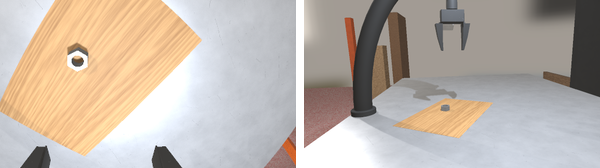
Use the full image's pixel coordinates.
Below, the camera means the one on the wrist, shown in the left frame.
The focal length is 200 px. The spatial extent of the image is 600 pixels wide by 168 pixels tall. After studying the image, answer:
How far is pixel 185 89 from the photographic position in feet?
1.302

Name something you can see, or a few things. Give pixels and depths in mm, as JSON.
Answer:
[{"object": "nut", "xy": [76, 64], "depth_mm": 320}]

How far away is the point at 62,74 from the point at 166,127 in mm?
247

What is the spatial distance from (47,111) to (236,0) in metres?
0.414

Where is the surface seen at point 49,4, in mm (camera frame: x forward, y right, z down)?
(270, -144, -127)

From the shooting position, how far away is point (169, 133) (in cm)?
45.0

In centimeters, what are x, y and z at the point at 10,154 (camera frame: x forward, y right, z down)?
(40.4, -34.1, 17.8)

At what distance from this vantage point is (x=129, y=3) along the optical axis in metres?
0.297

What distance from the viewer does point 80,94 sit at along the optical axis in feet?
1.177

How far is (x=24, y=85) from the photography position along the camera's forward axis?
325mm

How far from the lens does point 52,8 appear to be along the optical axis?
274 millimetres

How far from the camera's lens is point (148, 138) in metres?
0.446

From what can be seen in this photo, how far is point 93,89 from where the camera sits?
35.9 centimetres
